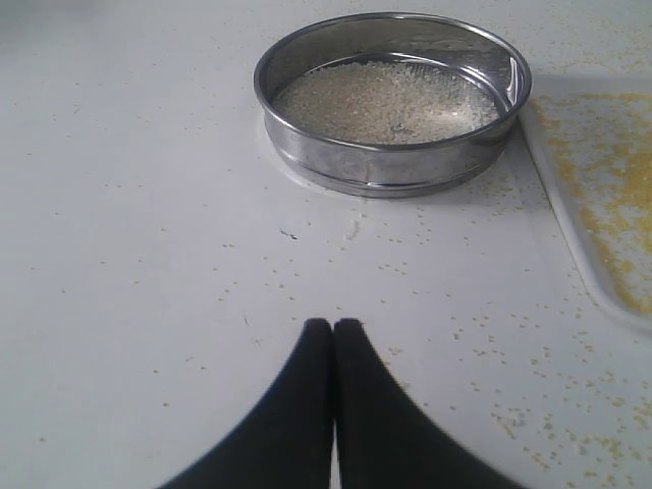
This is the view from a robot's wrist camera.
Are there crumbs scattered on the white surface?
Yes, small crumbs are scattered across it.

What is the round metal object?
It looks like a sieve with a shiny metal rim.

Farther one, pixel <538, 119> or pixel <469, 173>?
Pixel <538, 119>.

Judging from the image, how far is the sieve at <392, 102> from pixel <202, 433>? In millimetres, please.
~305 millimetres.

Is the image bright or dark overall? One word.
Bright

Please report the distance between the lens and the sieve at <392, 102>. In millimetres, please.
~433 millimetres.

